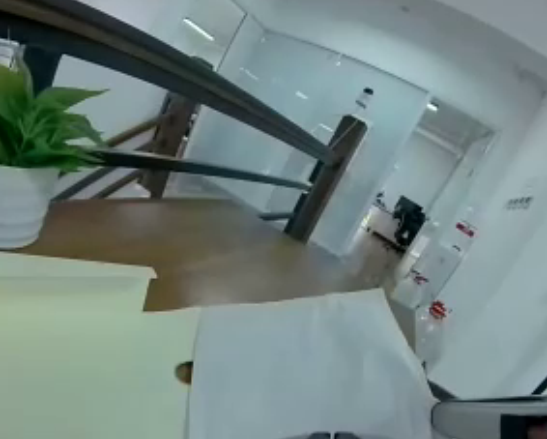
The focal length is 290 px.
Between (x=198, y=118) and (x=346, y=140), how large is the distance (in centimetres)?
303.5

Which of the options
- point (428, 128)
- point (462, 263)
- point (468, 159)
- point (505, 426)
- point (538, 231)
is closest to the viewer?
point (505, 426)

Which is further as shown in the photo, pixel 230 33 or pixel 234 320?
pixel 230 33

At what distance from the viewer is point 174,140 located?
252.3cm

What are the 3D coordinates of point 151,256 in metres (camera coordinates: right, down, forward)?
(-0.170, 0.046, 0.403)

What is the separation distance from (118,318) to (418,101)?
3.839 m

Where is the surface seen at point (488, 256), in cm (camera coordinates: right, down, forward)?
(161.1, 20.7, 184.6)

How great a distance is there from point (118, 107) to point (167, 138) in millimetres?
475

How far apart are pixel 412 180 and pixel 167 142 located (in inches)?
127.66

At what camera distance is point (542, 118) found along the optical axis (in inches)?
88.75

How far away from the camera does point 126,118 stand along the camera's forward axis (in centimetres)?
222.6

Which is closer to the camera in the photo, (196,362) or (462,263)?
(196,362)

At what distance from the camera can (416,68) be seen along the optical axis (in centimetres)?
315.8

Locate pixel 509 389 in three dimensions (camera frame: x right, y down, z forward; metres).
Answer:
(1.518, 1.039, 1.283)

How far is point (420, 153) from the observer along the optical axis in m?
3.921

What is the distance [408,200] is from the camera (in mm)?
4075

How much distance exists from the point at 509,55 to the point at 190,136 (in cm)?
384.8

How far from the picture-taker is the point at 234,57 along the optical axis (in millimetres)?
4111

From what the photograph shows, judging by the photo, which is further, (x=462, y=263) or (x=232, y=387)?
(x=462, y=263)

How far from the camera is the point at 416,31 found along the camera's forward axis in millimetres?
3033

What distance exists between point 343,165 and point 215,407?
176.8 centimetres

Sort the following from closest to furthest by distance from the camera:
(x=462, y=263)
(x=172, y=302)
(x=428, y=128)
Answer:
(x=172, y=302), (x=462, y=263), (x=428, y=128)

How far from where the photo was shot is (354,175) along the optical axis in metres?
3.586
